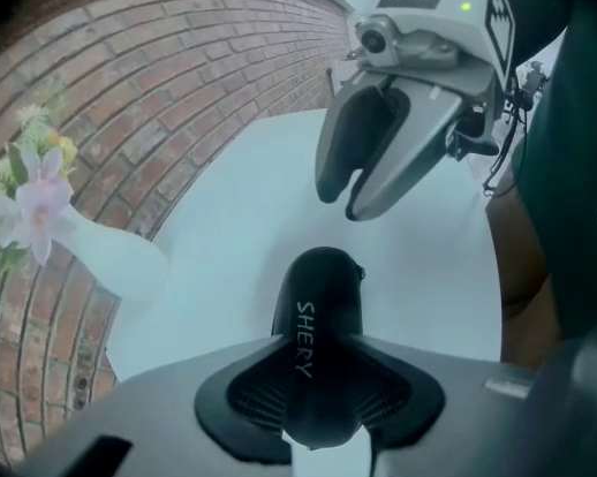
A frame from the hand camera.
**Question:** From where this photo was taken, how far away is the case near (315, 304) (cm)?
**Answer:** roughly 11.3 centimetres

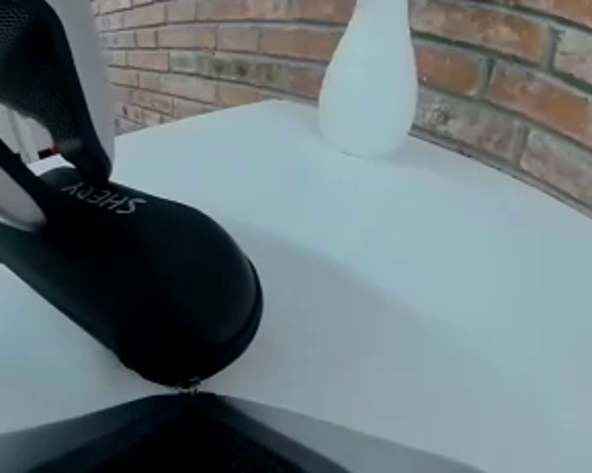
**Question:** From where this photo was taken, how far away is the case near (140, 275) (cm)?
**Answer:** roughly 9.7 centimetres

